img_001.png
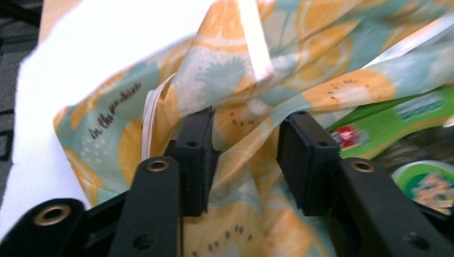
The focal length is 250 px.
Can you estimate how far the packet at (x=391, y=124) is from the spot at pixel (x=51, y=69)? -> About 217mm.
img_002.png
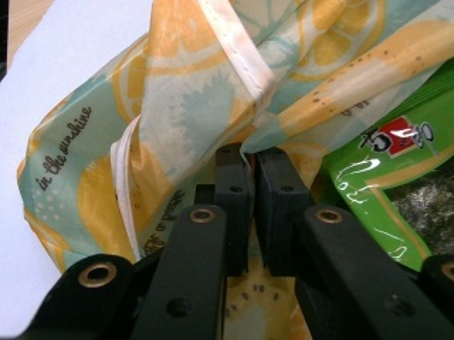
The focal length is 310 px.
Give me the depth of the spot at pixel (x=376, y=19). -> About 98mm.
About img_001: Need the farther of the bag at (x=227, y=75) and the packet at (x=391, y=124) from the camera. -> The packet.
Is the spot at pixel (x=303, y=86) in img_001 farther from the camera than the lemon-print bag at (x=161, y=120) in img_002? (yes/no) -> Yes.
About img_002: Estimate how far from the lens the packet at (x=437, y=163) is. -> About 97mm.
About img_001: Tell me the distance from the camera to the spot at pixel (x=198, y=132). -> About 82mm.
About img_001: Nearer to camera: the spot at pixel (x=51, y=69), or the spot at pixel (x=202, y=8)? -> The spot at pixel (x=51, y=69).
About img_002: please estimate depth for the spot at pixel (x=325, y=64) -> About 102mm.
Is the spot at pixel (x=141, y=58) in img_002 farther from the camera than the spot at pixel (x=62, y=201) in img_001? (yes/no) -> Yes.
